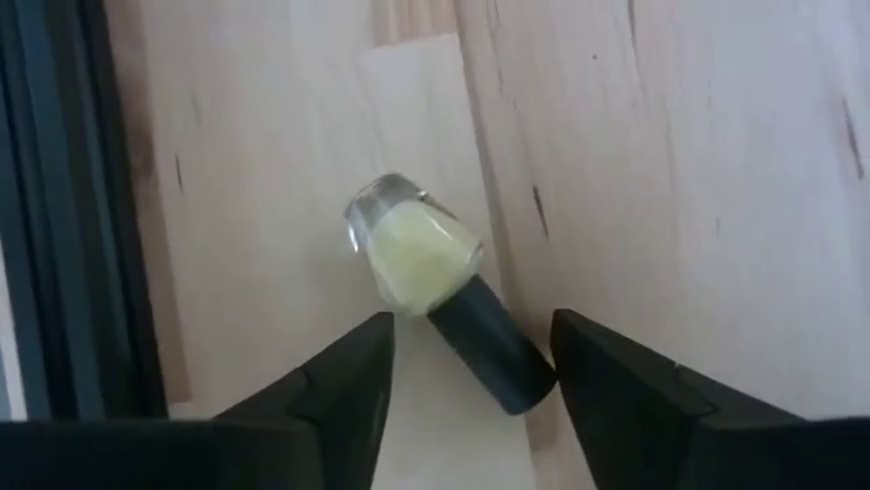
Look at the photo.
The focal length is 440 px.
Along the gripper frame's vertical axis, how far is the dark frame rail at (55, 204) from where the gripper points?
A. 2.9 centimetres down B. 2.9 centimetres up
B
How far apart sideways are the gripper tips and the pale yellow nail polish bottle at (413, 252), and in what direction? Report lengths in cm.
1.5 centimetres left
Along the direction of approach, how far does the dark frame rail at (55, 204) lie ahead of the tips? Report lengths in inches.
0.3 inches
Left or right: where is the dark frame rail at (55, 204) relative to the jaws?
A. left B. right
A
